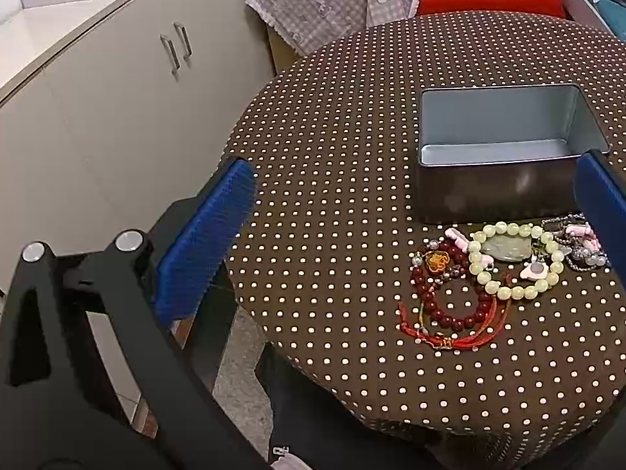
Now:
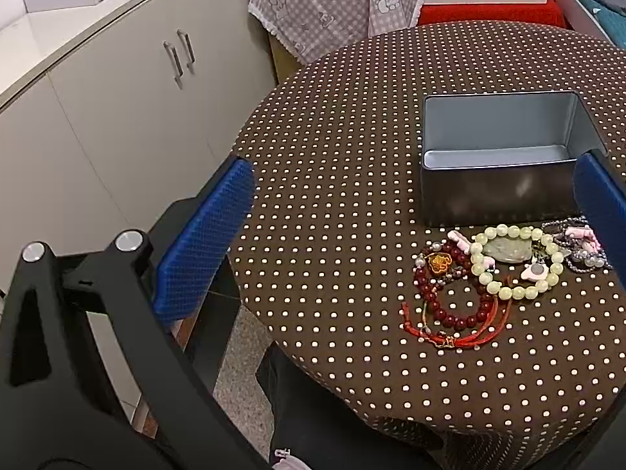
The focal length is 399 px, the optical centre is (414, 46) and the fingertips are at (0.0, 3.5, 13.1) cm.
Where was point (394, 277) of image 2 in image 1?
[390, 277]
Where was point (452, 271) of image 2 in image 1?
[449, 270]
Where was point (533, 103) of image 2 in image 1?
[533, 97]
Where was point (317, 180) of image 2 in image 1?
[312, 176]
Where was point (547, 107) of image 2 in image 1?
[548, 101]
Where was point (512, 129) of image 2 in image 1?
[511, 123]
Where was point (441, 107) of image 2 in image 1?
[439, 101]
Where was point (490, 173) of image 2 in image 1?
[488, 170]
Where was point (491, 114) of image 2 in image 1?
[490, 108]
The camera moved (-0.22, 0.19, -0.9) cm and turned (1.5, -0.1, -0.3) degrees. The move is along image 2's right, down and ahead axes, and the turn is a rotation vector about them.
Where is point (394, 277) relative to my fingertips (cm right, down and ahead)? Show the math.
Same point in image 1: (390, 277)
Lens distortion: too large to triangulate
Estimated depth ≈ 25.1 cm
Right of the camera ≈ -1.4 cm
Down from the camera ≈ 16.6 cm
Offset = (right, down, depth) - fingertips = (-1.4, 16.6, 25.1) - (0.0, 3.5, 13.1) = (-1.4, 13.1, 12.0) cm
Is that point where the fingertips would close? no
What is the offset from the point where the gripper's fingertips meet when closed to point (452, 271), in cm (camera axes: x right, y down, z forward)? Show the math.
Same point in image 1: (449, 270)
Lens distortion: too large to triangulate
Estimated depth ≈ 25.0 cm
Right of the camera ≈ 2.7 cm
Down from the camera ≈ 16.0 cm
Offset = (right, down, depth) - fingertips = (2.7, 16.0, 25.0) - (0.0, 3.5, 13.1) = (2.7, 12.5, 11.9) cm
Is that point where the fingertips would close? no
